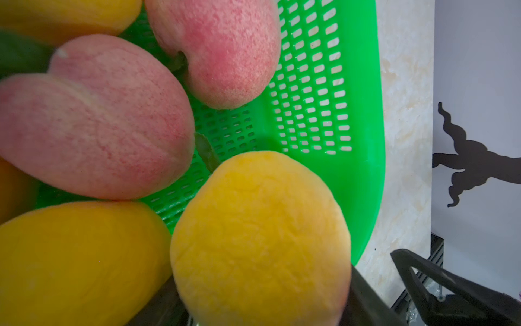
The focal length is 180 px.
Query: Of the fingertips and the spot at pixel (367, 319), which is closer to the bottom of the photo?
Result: the spot at pixel (367, 319)
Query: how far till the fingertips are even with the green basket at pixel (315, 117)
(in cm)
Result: 8 cm
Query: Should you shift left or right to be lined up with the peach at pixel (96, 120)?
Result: left
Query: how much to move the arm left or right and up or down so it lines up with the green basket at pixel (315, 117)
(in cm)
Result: right 4 cm and up 5 cm
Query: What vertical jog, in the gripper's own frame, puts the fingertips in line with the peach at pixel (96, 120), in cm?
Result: up 7 cm
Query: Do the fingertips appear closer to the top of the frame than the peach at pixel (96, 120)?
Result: no
